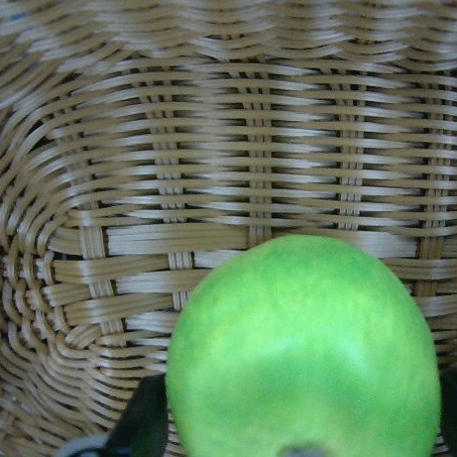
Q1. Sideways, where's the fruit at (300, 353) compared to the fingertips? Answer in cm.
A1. 0.3 to the left

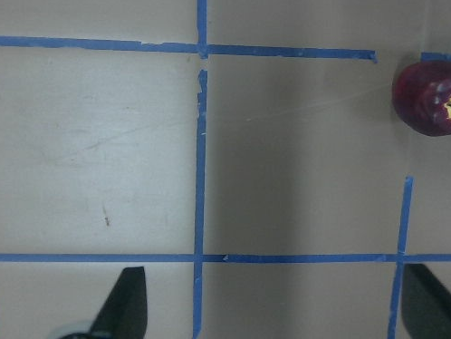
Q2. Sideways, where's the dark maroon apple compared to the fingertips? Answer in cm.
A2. 17.4 to the right

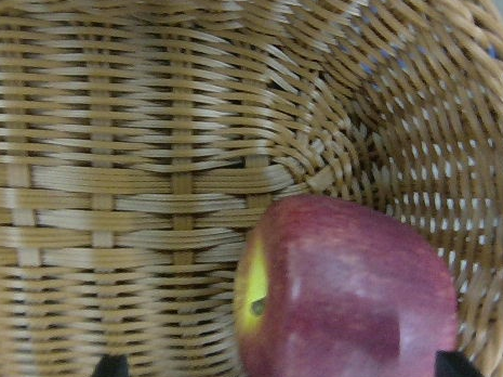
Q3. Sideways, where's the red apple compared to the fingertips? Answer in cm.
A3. 2.3 to the right

